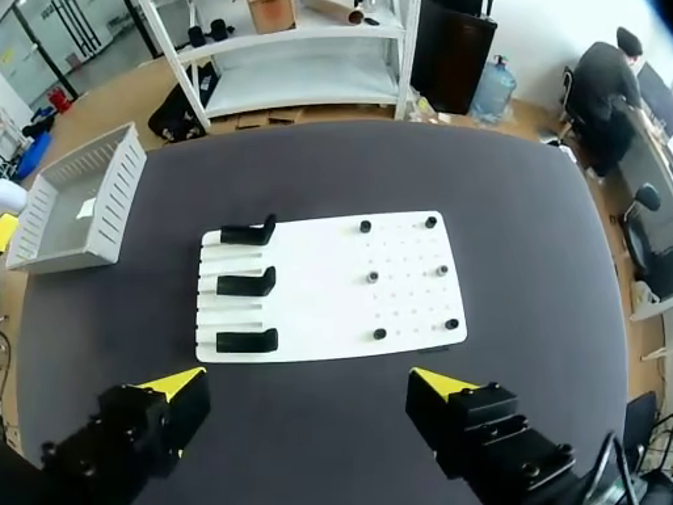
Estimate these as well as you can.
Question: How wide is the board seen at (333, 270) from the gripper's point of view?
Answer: 6.2 in

